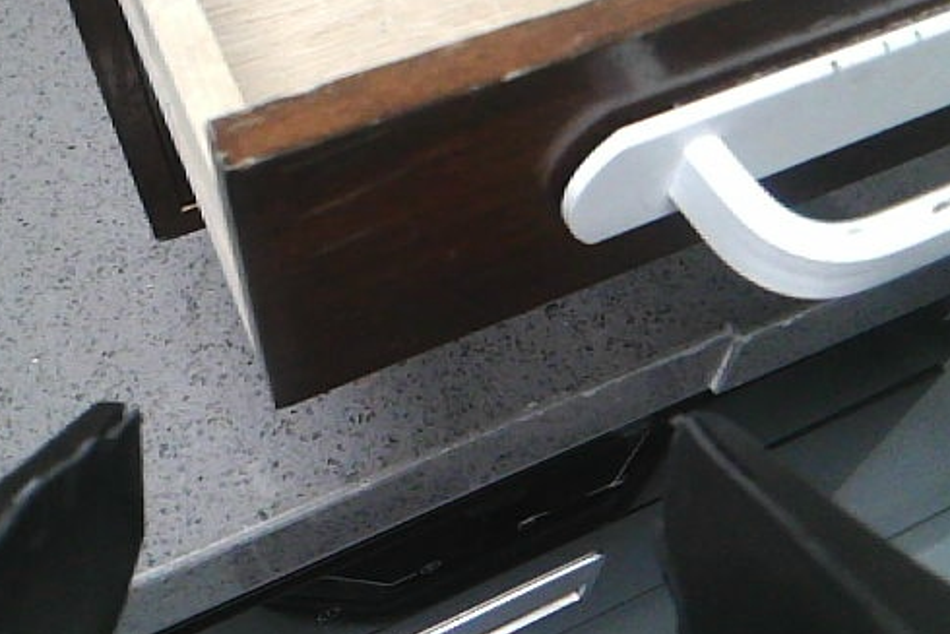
The lateral shift required before the jaws line up with the white handle at (760, 231) is 0.056 m right.
The off-center distance of the drawer at (427, 192) from the gripper centerline is 0.004 m right.
In my own camera frame, to point at the drawer at (427, 192) I have to go up.
The white handle at (760, 231) has a depth from the camera of 0.150 m.
